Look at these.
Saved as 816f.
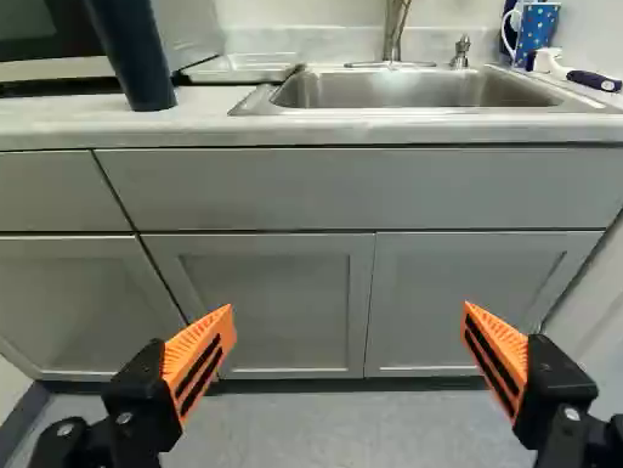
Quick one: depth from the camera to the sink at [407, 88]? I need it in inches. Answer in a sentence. From the lens, the sink at [407, 88] is about 31.8 in away.
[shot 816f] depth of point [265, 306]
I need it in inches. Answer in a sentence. The estimated depth of point [265, 306] from the camera is 25.8 in.
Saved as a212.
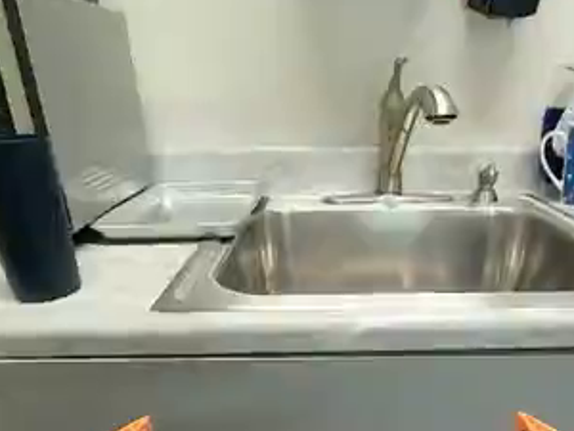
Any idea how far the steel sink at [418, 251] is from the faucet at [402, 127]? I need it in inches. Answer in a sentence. The real-world distance between the steel sink at [418, 251] and the faucet at [402, 127] is approximately 9.1 in.
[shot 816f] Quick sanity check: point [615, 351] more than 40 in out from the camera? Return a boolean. False
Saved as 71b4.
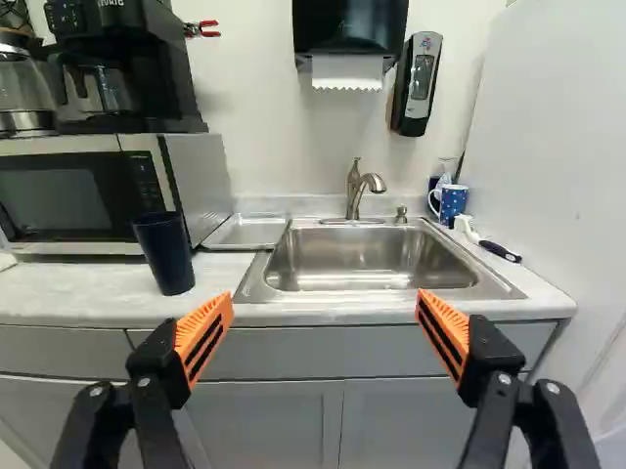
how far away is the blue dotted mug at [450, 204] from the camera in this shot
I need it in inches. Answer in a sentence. The distance from the camera to the blue dotted mug at [450, 204] is 33.3 in.
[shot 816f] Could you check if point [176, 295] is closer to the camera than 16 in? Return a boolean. False
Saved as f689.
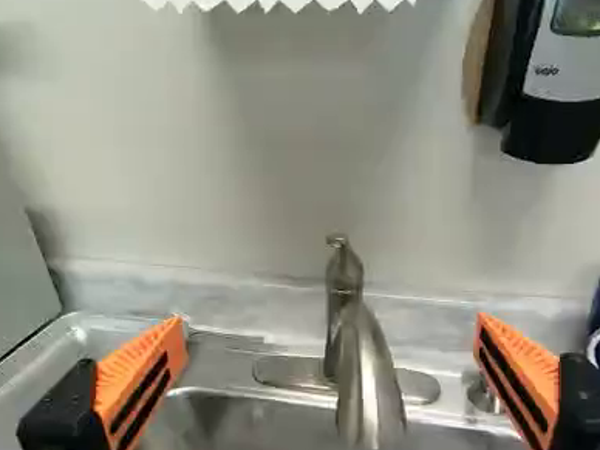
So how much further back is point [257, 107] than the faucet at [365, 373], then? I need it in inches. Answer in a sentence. The depth gap between the faucet at [365, 373] and the farther point [257, 107] is 9.3 in.
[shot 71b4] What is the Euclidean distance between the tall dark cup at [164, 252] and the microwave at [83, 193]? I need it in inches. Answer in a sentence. distance from the tall dark cup at [164, 252] to the microwave at [83, 193] is roughly 11.9 in
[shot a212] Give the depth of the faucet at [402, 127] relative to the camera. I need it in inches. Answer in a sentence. From the lens, the faucet at [402, 127] is about 33.4 in away.
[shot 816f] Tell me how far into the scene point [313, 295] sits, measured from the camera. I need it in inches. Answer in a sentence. The scene depth at point [313, 295] is 24.7 in.
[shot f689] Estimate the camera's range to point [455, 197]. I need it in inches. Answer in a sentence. Measured from the camera, point [455, 197] is 18.8 in away.
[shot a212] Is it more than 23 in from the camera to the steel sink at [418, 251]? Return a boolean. True
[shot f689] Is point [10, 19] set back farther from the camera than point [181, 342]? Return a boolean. True
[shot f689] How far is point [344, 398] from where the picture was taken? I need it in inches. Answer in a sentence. The z-distance from the camera to point [344, 398] is 10.3 in.
